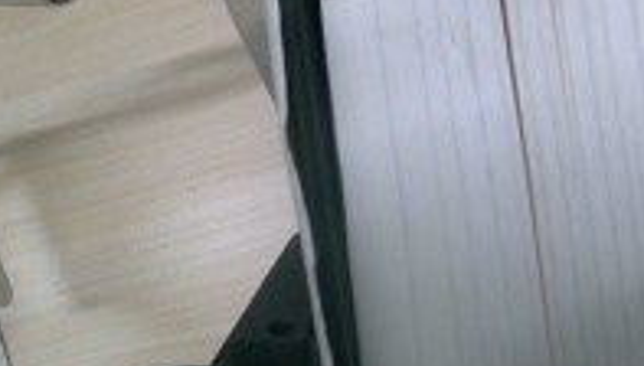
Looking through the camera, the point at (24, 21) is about 313 mm away.
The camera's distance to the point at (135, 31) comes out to 304 mm.
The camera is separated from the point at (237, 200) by 284 mm.
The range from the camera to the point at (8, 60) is 312 mm.
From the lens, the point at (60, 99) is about 305 mm away.
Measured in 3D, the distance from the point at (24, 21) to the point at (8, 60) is 17 mm.
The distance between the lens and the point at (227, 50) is 295 mm.
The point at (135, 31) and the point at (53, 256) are 94 mm apart.
